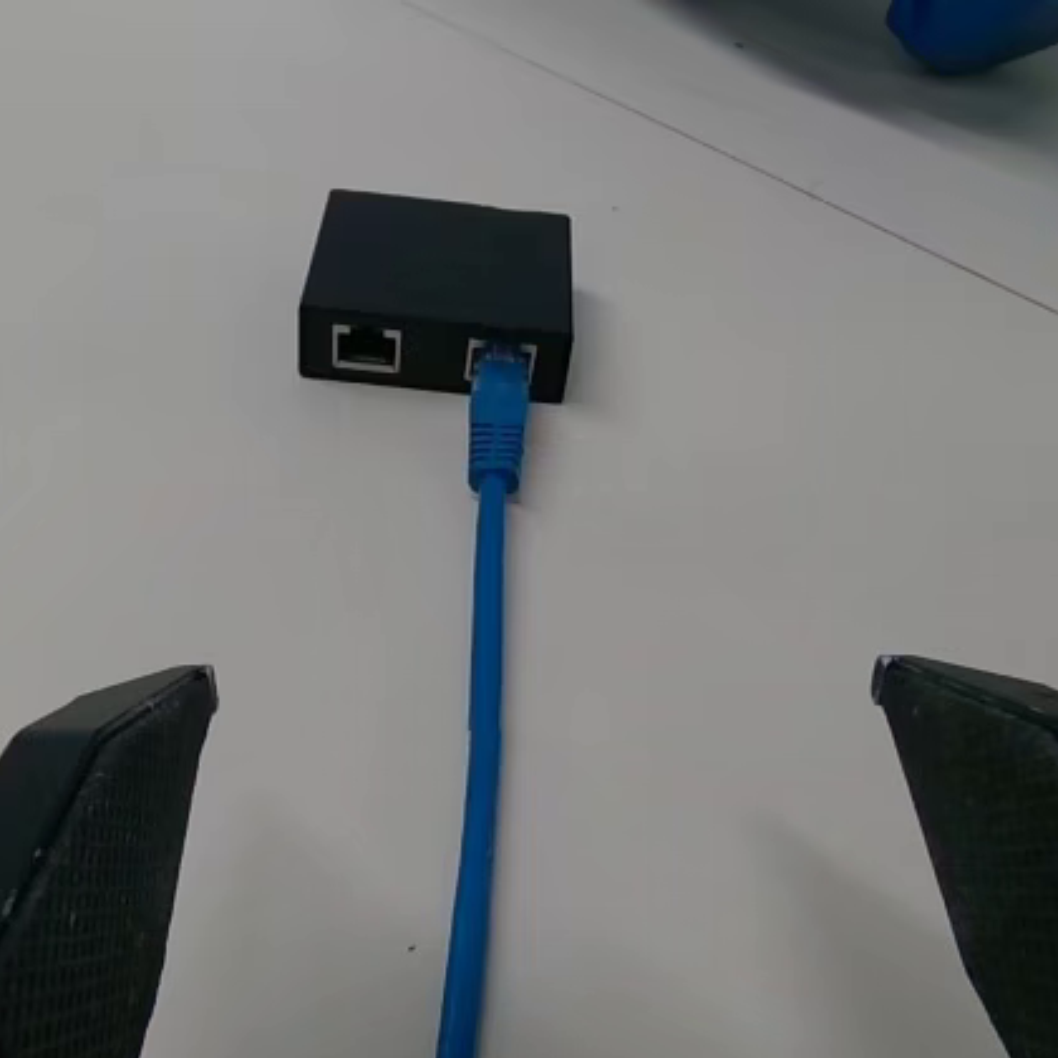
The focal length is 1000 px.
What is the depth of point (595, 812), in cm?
14.5
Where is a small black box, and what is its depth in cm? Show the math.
Location: (419, 283)
Opposite edges: (308, 281), (571, 310)
Apparent size = sqrt((571 - 308)^2 + (310 - 281)^2) = 265 px
Real size: about 5.3 cm
Depth = focal length * real size / apparent size = 1000 * 5.3 / 265 = 20.0 cm
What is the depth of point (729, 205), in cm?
27.9
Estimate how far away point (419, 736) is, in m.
0.151
